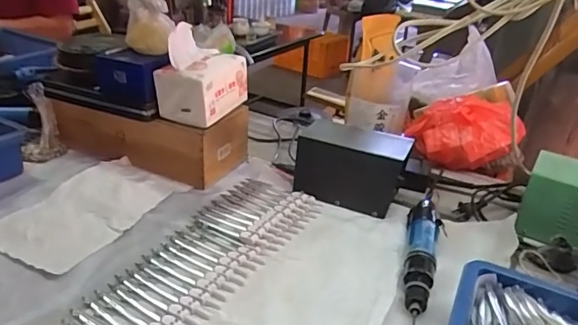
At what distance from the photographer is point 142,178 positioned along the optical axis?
761 millimetres

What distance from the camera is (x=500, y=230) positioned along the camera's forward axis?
2.077 feet

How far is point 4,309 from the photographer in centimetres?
51.2

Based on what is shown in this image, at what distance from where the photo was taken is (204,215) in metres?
0.680

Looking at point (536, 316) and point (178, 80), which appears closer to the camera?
point (536, 316)

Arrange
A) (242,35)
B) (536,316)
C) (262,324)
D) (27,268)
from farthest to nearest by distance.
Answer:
(242,35) > (27,268) > (262,324) > (536,316)

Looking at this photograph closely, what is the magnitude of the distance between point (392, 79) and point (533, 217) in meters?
0.421

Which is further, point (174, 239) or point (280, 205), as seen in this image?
point (280, 205)

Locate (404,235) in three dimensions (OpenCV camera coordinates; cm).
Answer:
(16.2, 10.3, 66.4)

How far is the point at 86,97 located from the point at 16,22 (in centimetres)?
97.6

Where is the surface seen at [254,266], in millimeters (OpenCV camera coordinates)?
(-43, 131, 592)

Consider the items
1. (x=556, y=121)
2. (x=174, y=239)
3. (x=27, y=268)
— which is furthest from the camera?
(x=556, y=121)

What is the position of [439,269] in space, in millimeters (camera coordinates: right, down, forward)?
(191, 136, 601)

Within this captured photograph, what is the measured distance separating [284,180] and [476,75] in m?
0.581

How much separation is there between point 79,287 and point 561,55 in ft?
3.986

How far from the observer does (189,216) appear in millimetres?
682

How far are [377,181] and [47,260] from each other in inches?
17.68

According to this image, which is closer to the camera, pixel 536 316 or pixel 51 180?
pixel 536 316

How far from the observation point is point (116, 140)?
82.9 cm

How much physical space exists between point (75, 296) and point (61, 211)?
0.175 meters

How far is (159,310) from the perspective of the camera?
0.516 meters

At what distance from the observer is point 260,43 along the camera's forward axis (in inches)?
84.48

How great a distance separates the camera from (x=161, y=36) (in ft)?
2.403
